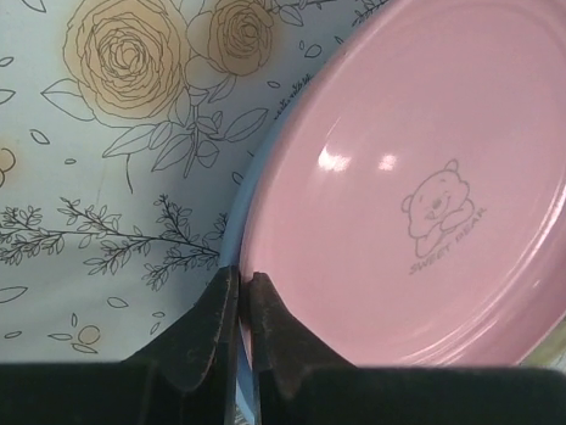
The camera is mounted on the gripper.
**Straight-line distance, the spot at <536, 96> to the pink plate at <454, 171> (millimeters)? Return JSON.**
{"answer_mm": 47}

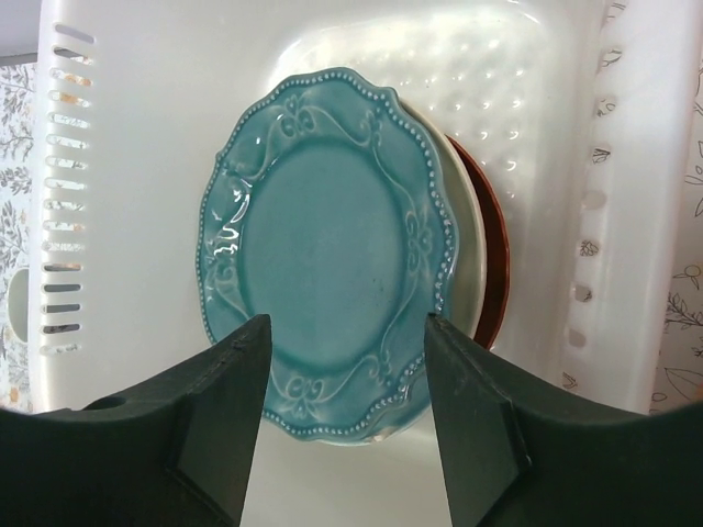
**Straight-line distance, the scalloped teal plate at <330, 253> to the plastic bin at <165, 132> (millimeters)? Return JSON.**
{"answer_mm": 142}

